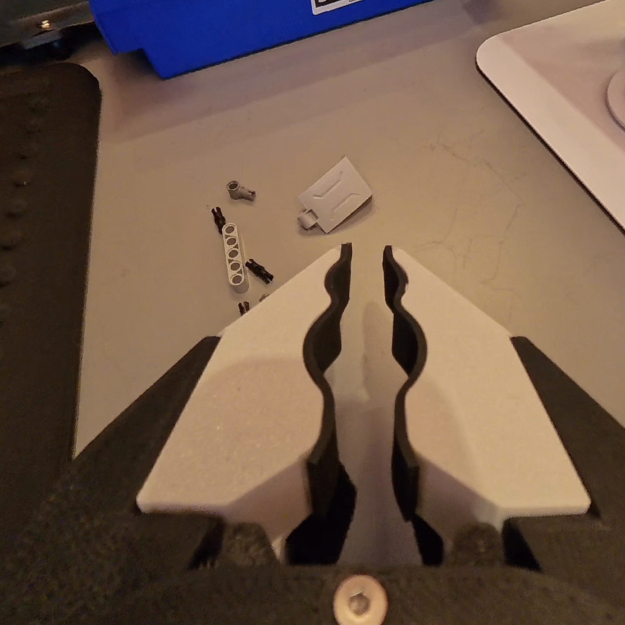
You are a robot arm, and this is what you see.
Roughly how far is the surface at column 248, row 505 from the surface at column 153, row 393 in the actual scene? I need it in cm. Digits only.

3.0

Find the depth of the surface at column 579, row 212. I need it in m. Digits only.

0.219

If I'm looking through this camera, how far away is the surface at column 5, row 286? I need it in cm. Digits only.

22.9

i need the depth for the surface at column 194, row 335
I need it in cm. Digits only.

22.4

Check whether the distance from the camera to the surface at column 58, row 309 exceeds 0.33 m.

No

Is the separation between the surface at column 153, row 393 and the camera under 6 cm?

No

